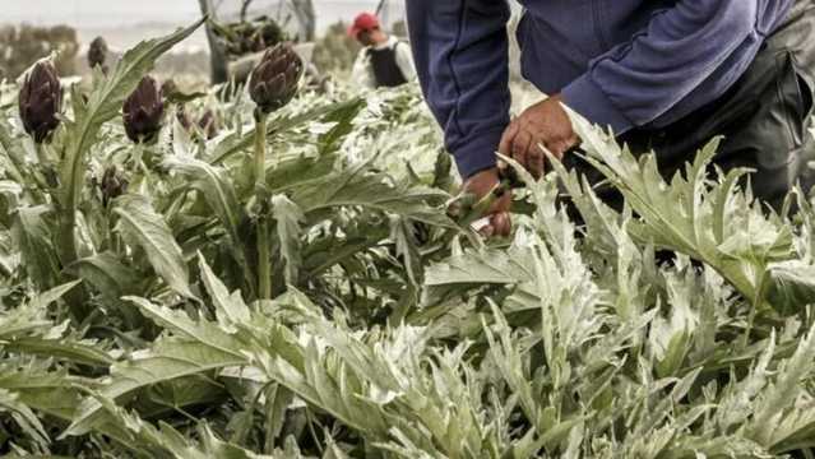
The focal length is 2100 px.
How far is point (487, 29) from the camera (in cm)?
435.2
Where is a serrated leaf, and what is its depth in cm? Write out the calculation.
Pixel: (153, 240)
Endpoints: (121, 196), (194, 297)
Size in pixels = √((194 - 121)² + (297 - 196)²) = 125 px
True size ≈ 17.7 cm
Depth = focal length · true size / size in pixels = 2100 · 17.7 / 125 = 297.4 cm
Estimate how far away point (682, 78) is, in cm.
380.0
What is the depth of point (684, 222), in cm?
295.6
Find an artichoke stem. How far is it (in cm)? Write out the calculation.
Pixel: (263, 209)
Endpoints: (260, 112), (264, 298)
Size in pixels = √((264 - 260)² + (298 - 112)²) = 186 px
True size ≈ 27.1 cm
Depth = focal length · true size / size in pixels = 2100 · 27.1 / 186 = 306.0 cm
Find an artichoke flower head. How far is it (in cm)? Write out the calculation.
Pixel: (41, 101)
Endpoints: (37, 142), (44, 60)
Size in pixels = √((44 - 37)² + (142 - 60)²) = 82 px
True size ≈ 12.1 cm
Depth = focal length · true size / size in pixels = 2100 · 12.1 / 82 = 309.9 cm
